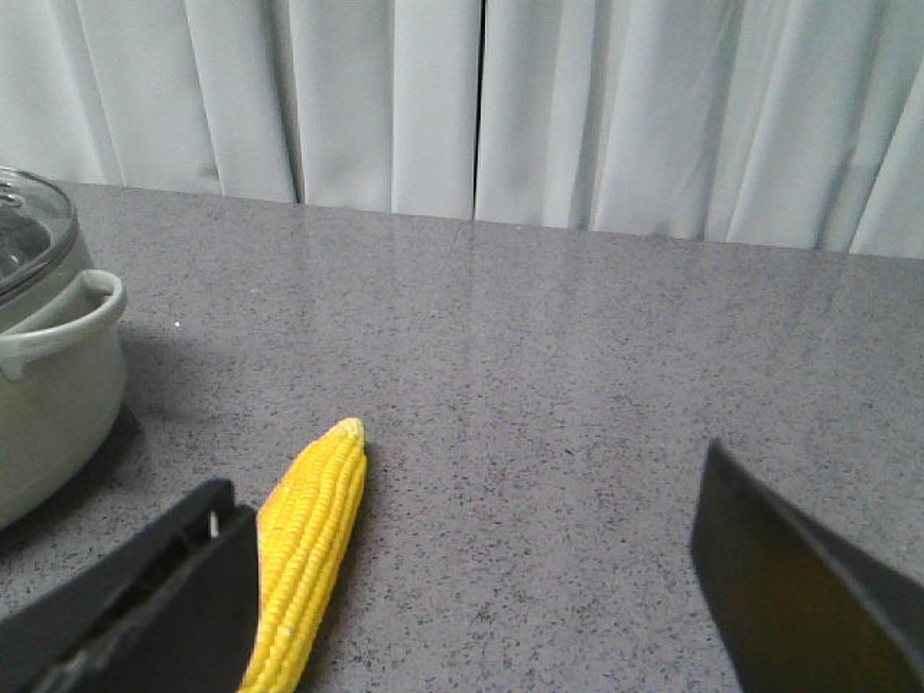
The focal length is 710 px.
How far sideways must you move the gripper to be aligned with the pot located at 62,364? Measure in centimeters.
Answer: left: 21.0 cm
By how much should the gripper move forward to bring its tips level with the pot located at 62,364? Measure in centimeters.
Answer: 24.3 cm
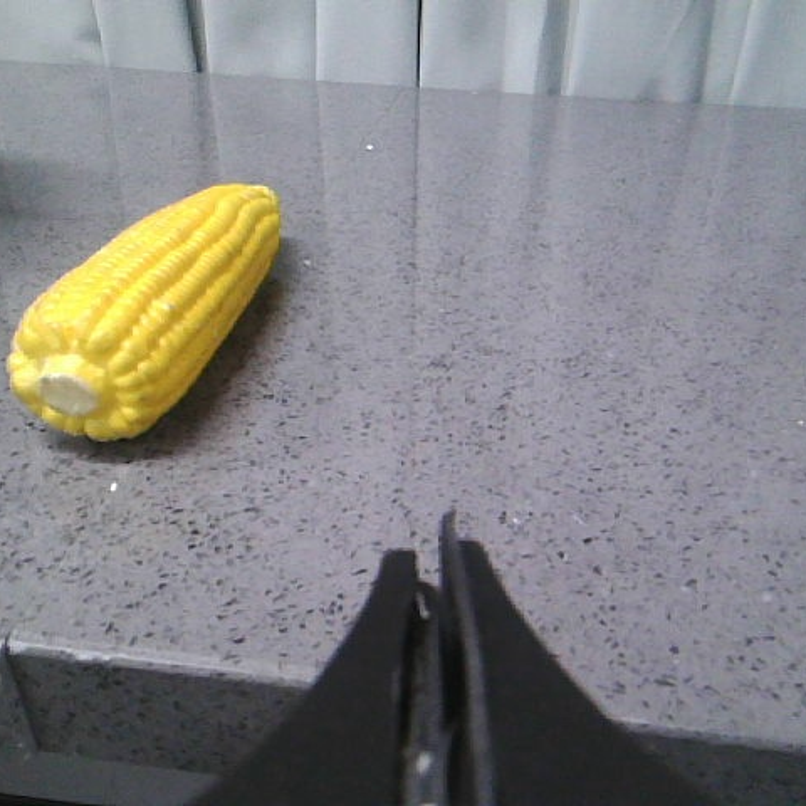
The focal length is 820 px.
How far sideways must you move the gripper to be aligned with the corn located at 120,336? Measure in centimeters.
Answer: left: 8.9 cm
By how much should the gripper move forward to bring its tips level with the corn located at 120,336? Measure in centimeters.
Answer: 12.6 cm
